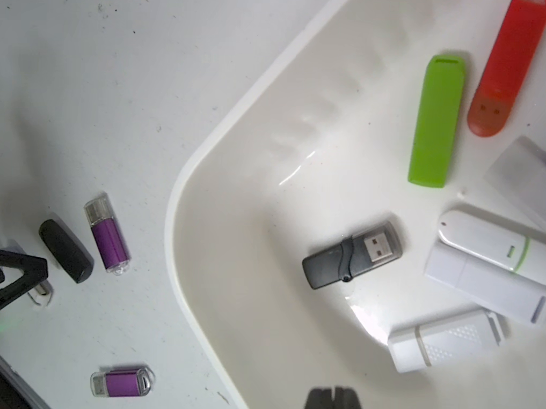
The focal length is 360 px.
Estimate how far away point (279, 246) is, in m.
0.21
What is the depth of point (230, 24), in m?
0.21
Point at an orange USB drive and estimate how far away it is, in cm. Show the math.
Location: (531, 5)
Opposite edges: (491, 52), (528, 66)
Apparent size = sqrt((528 - 491)^2 + (66 - 52)^2) = 40 px
Actual size: about 1.7 cm
Depth = focal length * actual size / apparent size = 360 * 1.7 / 40 = 15.3 cm
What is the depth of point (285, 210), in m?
0.21
